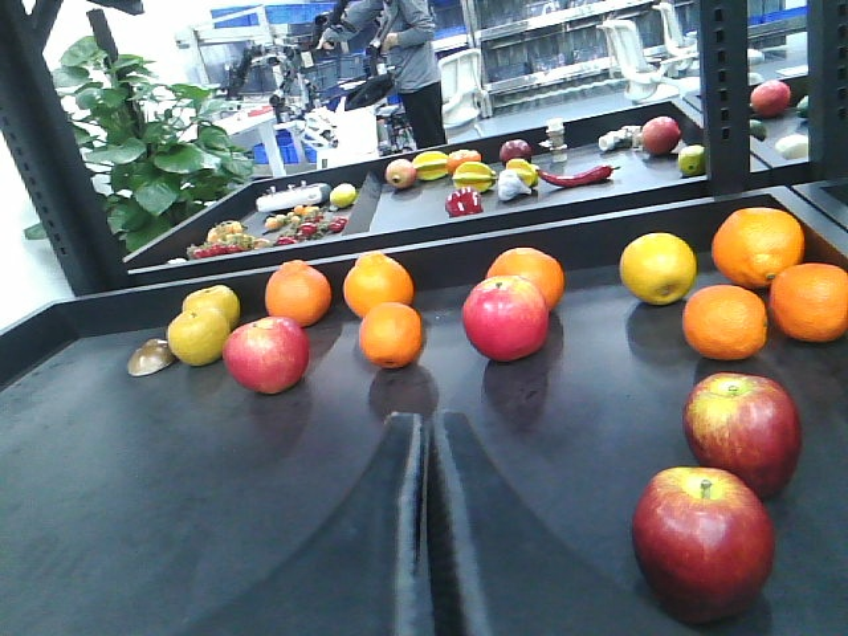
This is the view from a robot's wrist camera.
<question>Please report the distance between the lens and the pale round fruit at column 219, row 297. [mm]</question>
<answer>Around 977 mm.</answer>
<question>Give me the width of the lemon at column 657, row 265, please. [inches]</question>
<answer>I'd estimate 3.2 in.</answer>
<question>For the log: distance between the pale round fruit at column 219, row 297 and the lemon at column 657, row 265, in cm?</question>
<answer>61.3 cm or so.</answer>
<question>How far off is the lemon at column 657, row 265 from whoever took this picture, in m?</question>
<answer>About 0.740 m.</answer>
